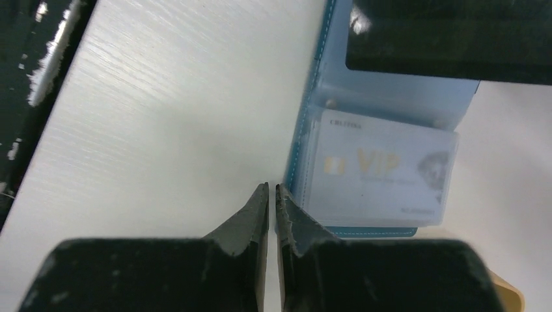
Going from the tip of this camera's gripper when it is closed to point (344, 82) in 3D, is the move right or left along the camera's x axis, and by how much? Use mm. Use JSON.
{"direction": "right", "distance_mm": 36}

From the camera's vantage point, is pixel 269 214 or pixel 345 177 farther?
pixel 345 177

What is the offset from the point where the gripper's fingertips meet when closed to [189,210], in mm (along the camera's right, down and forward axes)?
(-44, 12, 1)

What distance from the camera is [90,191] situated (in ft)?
0.441

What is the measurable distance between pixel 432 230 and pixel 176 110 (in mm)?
194

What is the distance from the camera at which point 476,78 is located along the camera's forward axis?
0.091m

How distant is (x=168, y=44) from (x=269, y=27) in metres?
0.045

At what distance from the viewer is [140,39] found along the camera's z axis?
118 mm

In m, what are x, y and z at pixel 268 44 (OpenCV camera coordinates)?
(-0.003, -0.053, 0.131)

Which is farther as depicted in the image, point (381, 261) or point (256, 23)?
point (256, 23)

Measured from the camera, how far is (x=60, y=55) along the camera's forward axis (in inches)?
4.41

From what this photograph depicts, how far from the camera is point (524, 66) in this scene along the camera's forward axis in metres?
0.086

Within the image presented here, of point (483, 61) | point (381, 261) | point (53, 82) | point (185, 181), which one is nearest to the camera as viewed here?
point (381, 261)

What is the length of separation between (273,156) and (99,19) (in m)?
0.097

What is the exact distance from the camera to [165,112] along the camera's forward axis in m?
0.130

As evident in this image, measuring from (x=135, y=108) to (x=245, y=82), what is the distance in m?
0.051

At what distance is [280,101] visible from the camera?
5.60 inches

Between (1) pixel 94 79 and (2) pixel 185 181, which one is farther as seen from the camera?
(2) pixel 185 181

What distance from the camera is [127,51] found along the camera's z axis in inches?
4.63

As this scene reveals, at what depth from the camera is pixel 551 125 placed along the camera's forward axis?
198 millimetres

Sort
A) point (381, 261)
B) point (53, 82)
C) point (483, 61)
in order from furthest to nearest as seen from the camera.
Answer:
point (53, 82) > point (483, 61) > point (381, 261)

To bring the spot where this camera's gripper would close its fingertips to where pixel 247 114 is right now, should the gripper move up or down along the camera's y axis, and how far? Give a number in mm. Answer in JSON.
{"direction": "up", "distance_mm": 38}

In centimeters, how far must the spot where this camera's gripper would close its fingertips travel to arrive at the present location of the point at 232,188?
2.2

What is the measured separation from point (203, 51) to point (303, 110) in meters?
0.056

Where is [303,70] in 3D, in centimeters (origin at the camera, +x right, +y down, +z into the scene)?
(1.4, -4.3, 13.9)

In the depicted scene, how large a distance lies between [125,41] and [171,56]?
1.9cm

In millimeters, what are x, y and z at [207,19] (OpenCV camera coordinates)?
(-29, -60, 121)
